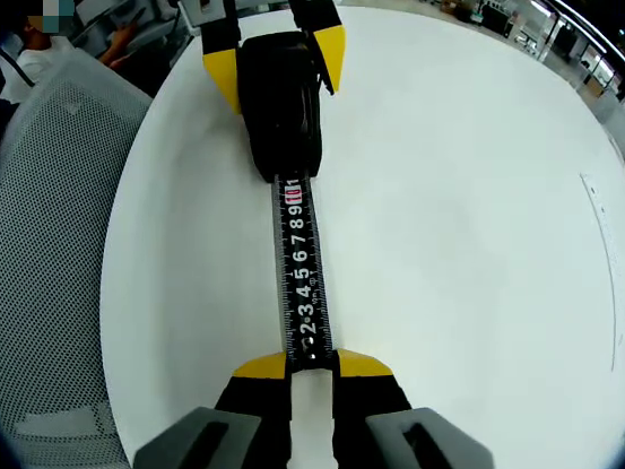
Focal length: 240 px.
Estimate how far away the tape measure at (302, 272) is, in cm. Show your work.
True size ≈ 2.4 cm
Edge pixels: (278, 275), (321, 270)
Size in pixels = √((321 − 278)² + (275 − 270)²) = 43 px
Depth = focal length × true size / size in pixels = 240 × 2.4 / 43 = 13.4 cm
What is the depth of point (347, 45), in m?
0.227
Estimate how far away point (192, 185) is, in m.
0.165
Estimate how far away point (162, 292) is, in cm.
13.9
